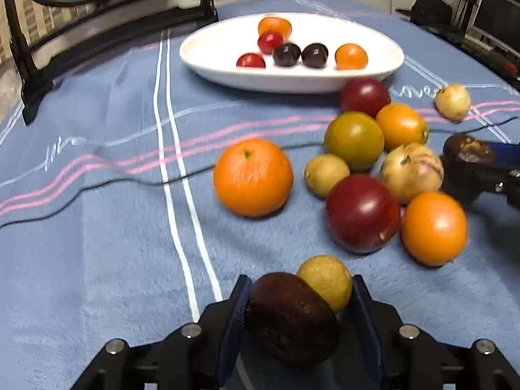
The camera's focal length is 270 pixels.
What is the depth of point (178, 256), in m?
0.129
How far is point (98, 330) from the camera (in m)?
0.099
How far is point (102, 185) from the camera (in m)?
0.141
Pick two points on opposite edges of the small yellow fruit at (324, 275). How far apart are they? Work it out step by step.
Real size ≈ 2.4 cm
Edges: (308, 259), (349, 298)
Apparent size = √((349 - 308)² + (298 - 259)²) = 57 px
